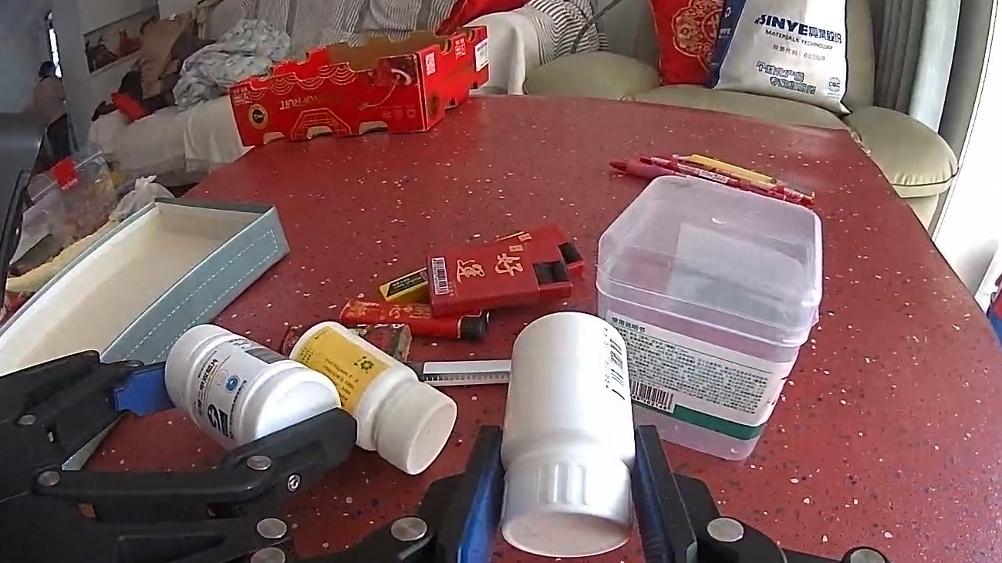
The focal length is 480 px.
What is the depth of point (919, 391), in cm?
18.9
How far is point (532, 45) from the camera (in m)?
0.99
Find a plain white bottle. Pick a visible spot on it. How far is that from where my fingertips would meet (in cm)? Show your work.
Where the fingertips would meet: pixel (572, 448), depth ≈ 12.9 cm
Plain white bottle: pixel (570, 449), depth ≈ 9.8 cm
Ahead = object depth - fingertip depth = 9.8 - 12.9 = -3.1 cm
Right of the fingertips ≈ -0.1 cm
Down from the fingertips ≈ -0.9 cm
Distance = √(ahead² + right² + down²) = √((-3.1)² + (-0.1)² + (-0.9)²) = 3.2 cm
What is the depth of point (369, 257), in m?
0.28
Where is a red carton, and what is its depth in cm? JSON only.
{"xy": [399, 86], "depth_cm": 43.9}
